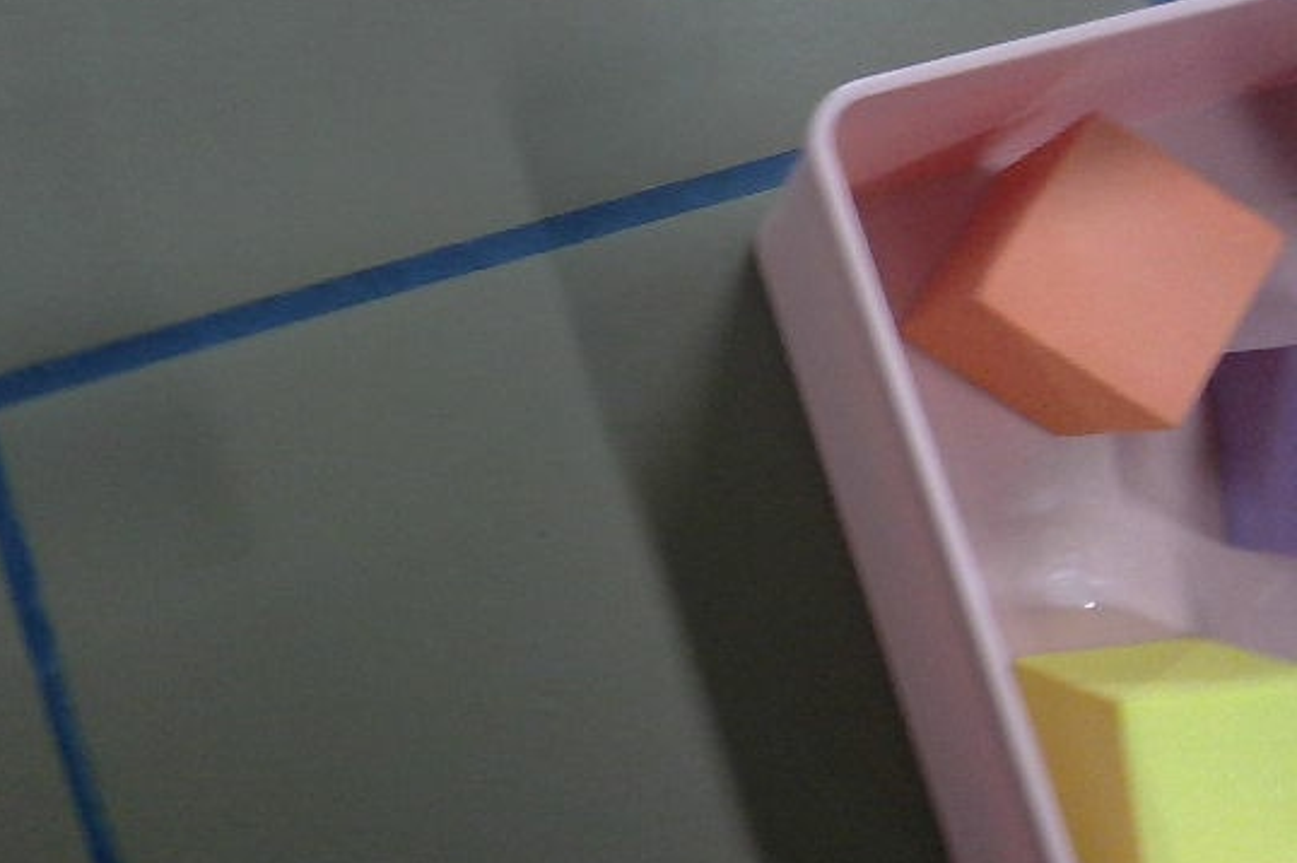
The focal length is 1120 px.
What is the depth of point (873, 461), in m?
0.285
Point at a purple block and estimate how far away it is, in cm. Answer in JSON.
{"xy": [1252, 389], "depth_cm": 32.4}
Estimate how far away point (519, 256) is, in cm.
35.0
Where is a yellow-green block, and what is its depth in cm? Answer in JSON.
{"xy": [1165, 736], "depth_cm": 28.6}
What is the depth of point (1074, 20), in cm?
36.1
